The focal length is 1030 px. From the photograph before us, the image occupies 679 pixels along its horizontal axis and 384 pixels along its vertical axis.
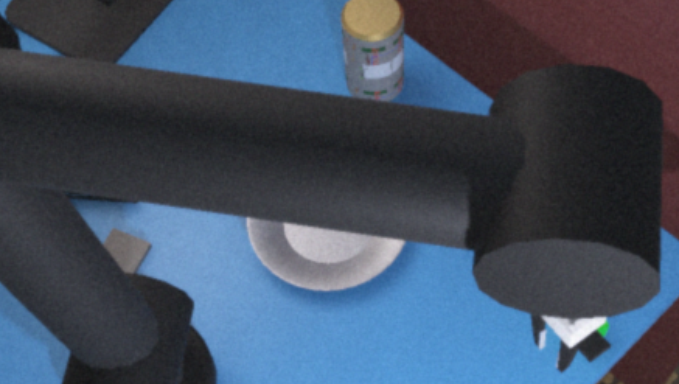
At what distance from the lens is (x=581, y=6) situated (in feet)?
4.02

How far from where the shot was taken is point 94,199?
1.14 m

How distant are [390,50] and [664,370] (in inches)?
34.33

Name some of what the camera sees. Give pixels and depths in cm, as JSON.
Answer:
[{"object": "can", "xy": [373, 45], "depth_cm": 108.3}]

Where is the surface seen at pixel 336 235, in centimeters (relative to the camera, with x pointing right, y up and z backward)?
(-0.3, -4.7, -109.4)

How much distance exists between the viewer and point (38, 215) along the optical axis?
2.255 ft

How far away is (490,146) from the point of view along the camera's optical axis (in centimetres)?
55.6

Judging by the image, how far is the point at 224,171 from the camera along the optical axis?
0.56 m

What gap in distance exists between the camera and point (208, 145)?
21.99 inches

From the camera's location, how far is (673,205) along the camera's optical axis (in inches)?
53.08

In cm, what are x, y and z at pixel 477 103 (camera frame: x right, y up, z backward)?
(15.7, 10.0, -117.2)

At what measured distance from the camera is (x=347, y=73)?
1158 mm
